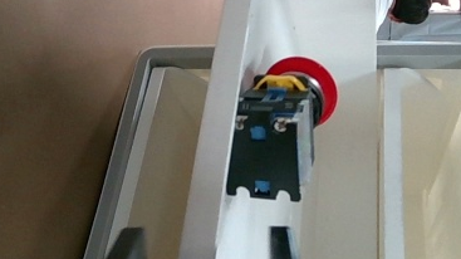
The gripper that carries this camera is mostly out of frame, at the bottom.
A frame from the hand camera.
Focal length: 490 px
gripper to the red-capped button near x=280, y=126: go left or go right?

right

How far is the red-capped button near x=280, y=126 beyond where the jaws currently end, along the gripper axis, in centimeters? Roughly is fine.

about 3cm

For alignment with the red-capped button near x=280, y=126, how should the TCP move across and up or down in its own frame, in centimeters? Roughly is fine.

right 3cm, up 4cm

